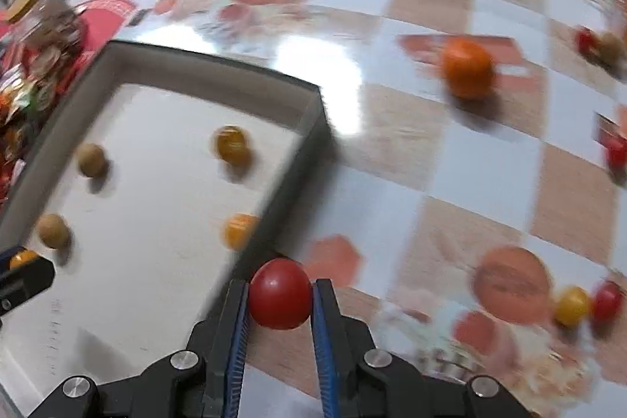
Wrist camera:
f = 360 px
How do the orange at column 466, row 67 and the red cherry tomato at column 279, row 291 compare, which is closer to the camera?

red cherry tomato

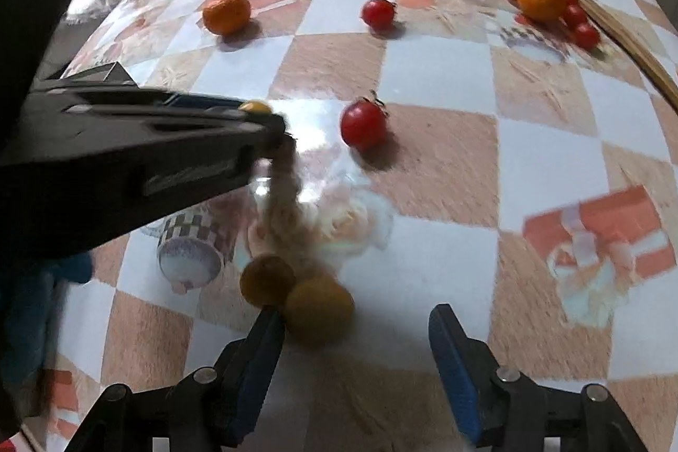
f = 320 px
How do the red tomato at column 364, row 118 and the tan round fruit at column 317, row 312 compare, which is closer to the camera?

tan round fruit

